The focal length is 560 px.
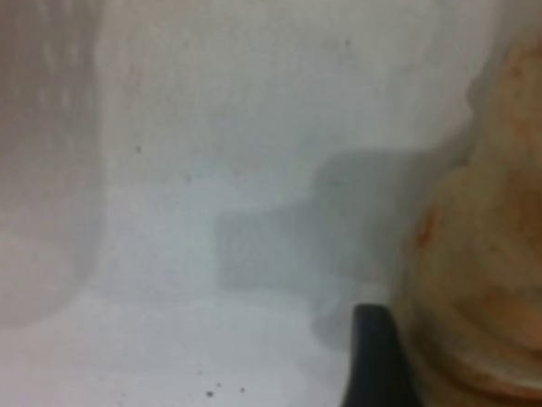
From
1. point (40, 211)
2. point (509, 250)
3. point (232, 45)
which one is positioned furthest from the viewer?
point (40, 211)

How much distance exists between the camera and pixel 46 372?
0.521 feet

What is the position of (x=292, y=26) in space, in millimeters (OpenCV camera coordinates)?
(4, -35, 112)

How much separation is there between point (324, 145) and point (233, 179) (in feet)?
0.07

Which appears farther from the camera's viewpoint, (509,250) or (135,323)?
(135,323)

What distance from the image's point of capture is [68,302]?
14.7 centimetres

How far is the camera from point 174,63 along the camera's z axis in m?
0.12

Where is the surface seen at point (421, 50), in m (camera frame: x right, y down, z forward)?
(0.030, -0.031, 0.112)

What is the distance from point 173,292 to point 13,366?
5.5 cm

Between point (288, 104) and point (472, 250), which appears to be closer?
point (472, 250)

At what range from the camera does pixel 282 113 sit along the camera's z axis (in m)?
0.12

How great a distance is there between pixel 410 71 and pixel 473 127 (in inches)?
0.71

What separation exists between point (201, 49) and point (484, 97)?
0.191 feet

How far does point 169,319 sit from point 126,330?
0.042 ft

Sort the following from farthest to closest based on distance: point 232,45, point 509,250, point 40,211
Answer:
1. point 40,211
2. point 232,45
3. point 509,250

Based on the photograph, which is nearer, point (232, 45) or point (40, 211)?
point (232, 45)

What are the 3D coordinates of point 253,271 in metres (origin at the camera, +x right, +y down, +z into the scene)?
(-0.004, 0.017, 0.139)

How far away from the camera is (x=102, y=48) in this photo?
4.58 inches

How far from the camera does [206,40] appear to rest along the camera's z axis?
0.11 metres

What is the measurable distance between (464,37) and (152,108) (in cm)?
6.5

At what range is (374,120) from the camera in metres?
0.12

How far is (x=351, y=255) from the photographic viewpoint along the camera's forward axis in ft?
0.44

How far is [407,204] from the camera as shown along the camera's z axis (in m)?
0.13
